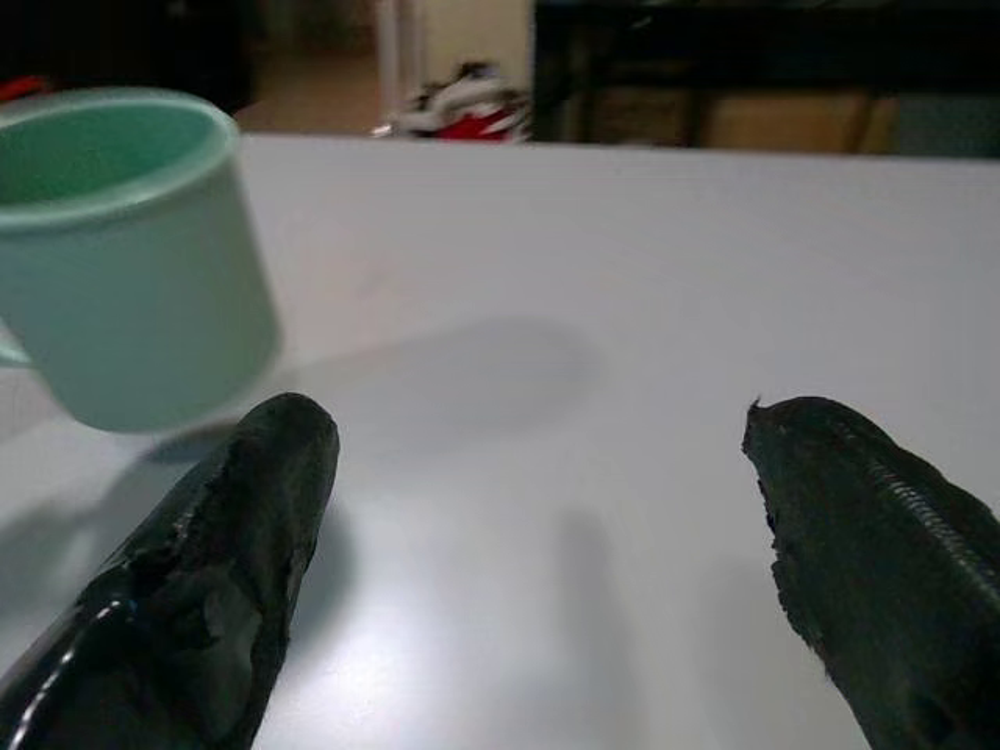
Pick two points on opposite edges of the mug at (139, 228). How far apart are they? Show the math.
Real size ≈ 11.4 cm
Endpoints: (139, 89), (139, 432)
Size in the image = 432 - 89 = 343 px
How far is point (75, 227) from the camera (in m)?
0.164
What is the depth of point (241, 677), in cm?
6.9
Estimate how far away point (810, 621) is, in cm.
8.5
